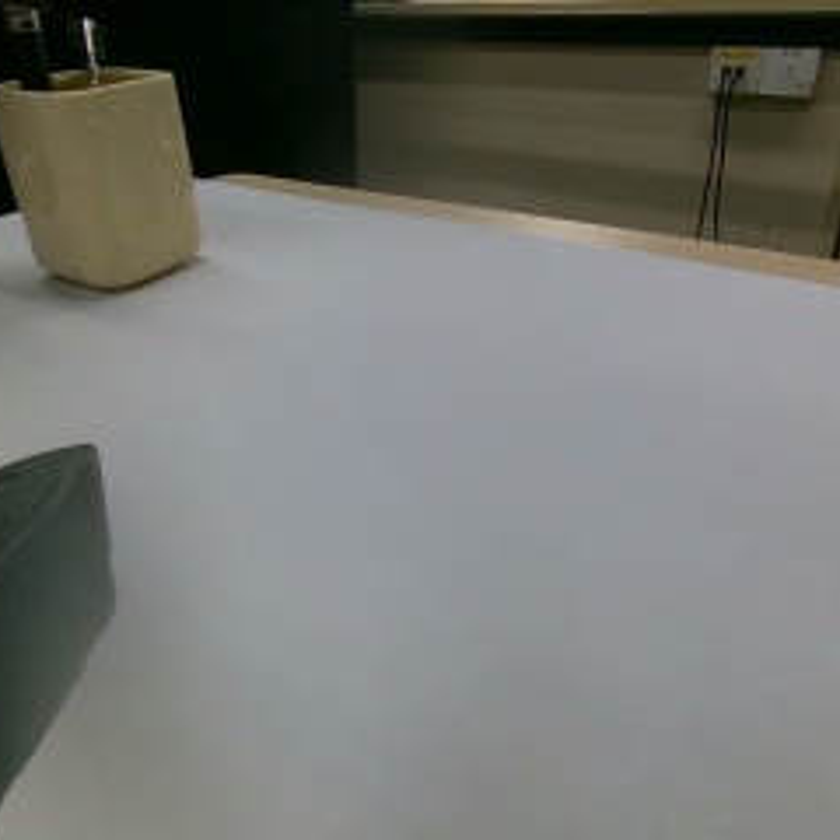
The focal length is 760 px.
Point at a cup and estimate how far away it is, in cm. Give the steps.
Location: (96, 173)
Edges: (16, 197), (187, 157)
Span in the image = √((187 - 16)² + (197 - 157)²) = 176 px
Actual span ≈ 9.8 cm
Distance = focal length × actual span / span in the image = 760 × 9.8 / 176 = 42.3 cm
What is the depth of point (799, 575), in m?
0.218
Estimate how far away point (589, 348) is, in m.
0.348
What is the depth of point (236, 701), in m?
0.192
